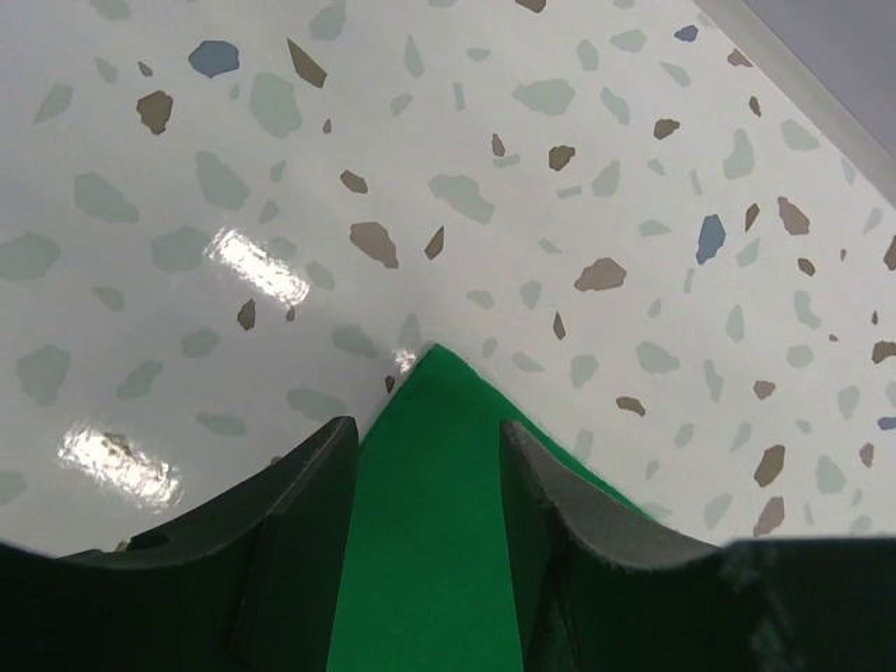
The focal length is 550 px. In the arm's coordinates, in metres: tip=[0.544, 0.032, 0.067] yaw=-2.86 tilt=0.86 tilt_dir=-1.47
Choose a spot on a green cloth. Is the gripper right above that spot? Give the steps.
Green cloth: at (427, 591)
Where the gripper would land: (402, 408)
Offset right in the picture: about 0.010 m
Offset up in the picture: about -0.069 m
Picture right, in the arm's axes = (cos(yaw), sin(yaw)) = (cos(-2.86), sin(-2.86)) = (-0.961, -0.278)
Picture up, in the arm's axes = (-sin(yaw), cos(yaw)) = (0.278, -0.961)
Move = offset right * picture right + offset up * picture up = 0.010 * (-0.961, -0.278) + (-0.069) * (0.278, -0.961) = (-0.029, 0.064) m
New position = tip + move = (0.544, 0.032) + (-0.029, 0.064) = (0.515, 0.096) m
Length of the move = sqrt((-0.029)^2 + 0.064^2) = 0.070 m
Lined up (within 0.02 m)? 0.070 >= 0.02, so no
